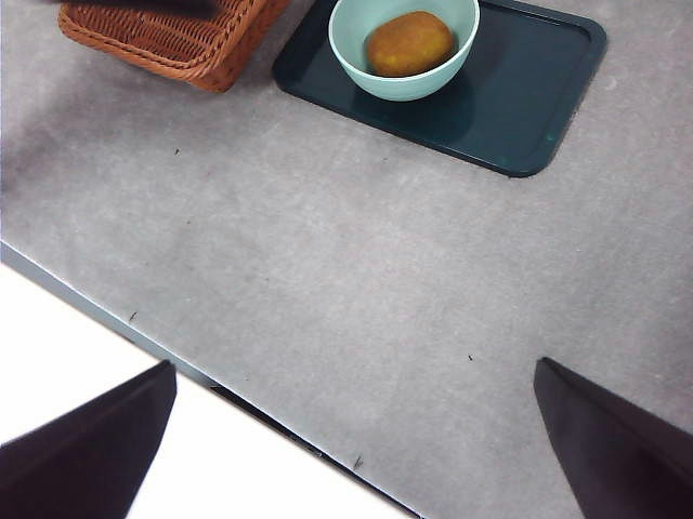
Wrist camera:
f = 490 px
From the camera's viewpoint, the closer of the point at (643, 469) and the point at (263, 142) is the point at (643, 469).
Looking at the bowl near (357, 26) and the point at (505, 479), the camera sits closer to the point at (505, 479).
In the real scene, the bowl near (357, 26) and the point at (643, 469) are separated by 41.6 centimetres, point to point.
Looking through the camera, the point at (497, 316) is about 35.7 centimetres away.
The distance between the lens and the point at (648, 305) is 34.2 centimetres.
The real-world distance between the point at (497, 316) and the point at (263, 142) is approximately 25.5 centimetres.
